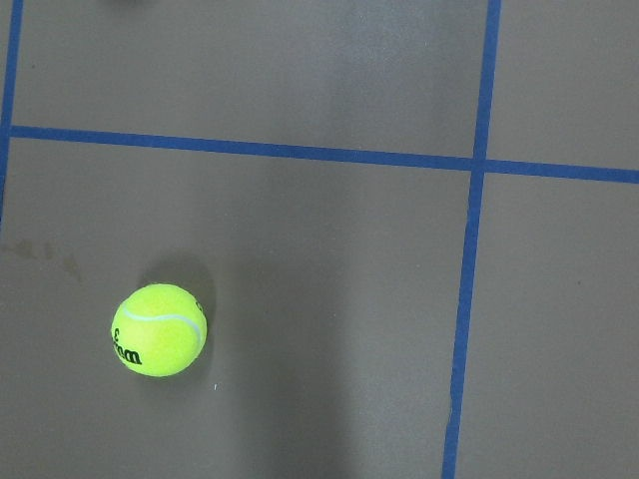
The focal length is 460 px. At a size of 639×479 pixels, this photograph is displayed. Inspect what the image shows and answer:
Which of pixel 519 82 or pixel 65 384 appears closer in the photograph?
pixel 519 82

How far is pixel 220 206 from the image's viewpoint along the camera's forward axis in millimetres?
382

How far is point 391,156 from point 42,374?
0.351 metres

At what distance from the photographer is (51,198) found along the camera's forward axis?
39.6 cm

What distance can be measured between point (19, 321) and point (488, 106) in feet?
1.419

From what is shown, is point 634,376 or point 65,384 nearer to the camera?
point 634,376

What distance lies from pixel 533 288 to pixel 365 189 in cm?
15.1

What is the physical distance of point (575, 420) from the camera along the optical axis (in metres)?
0.354

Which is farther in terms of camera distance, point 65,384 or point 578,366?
point 65,384

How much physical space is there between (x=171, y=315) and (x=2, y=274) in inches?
7.39

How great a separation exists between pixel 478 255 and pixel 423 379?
0.107m

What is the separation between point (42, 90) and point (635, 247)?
501mm

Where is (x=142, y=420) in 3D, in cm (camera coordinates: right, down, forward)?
(-15.0, 15.5, 38.8)

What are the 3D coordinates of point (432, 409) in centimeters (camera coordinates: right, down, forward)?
(9.0, 13.6, 36.5)

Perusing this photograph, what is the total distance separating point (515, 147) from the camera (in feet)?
1.173

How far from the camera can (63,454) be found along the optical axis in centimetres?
39.5

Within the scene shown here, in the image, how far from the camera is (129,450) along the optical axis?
0.389 meters

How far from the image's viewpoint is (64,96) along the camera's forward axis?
1.295ft

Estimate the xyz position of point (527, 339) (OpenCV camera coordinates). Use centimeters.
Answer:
(16.1, 7.9, 35.7)

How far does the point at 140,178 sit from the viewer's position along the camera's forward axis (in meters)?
0.388

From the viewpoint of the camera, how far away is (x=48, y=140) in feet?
1.300
